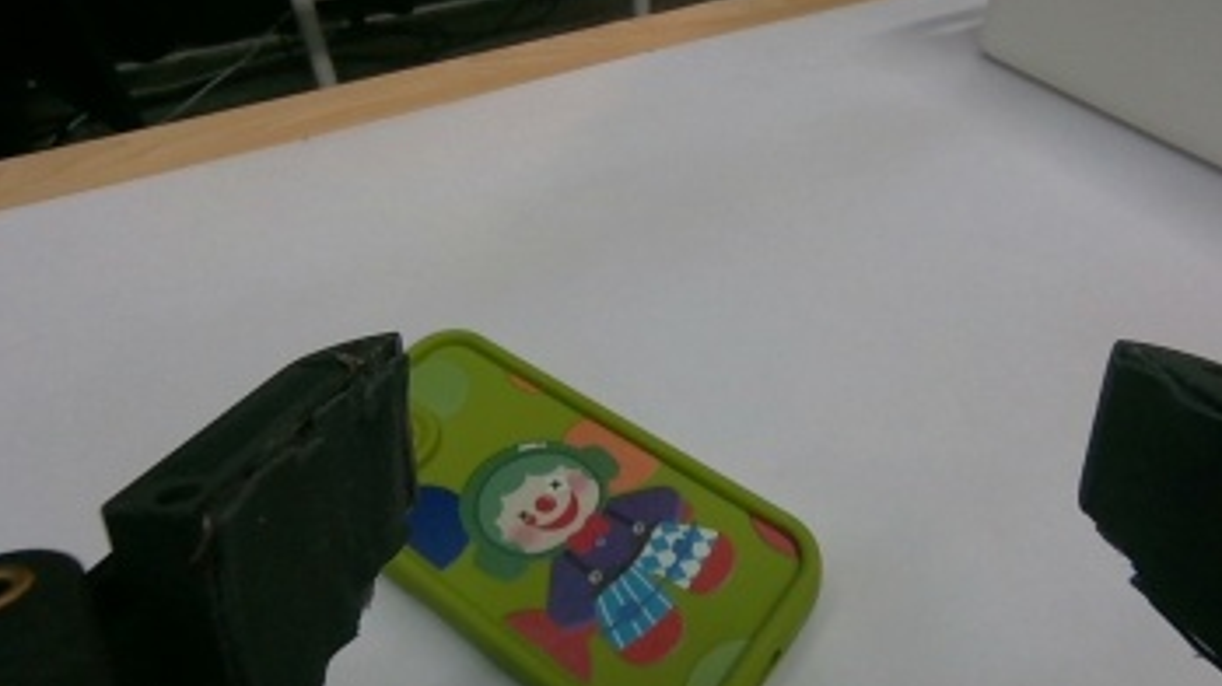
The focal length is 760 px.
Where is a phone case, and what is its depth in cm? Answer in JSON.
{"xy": [611, 565], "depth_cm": 19.8}
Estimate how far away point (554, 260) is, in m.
0.307
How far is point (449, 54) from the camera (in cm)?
192.2
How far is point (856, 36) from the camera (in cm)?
47.8
